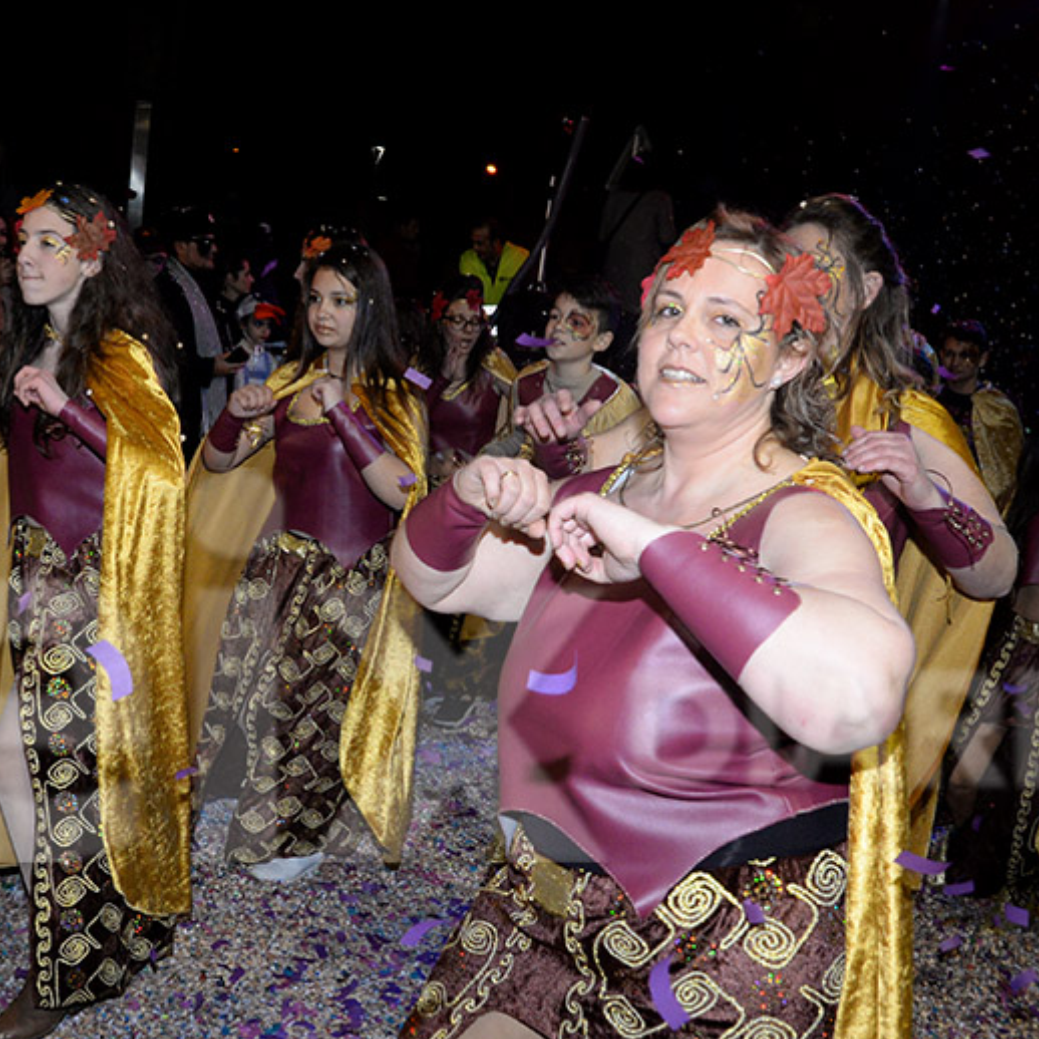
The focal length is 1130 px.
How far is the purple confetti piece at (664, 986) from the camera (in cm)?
159.0
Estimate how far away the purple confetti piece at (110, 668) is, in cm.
285.4
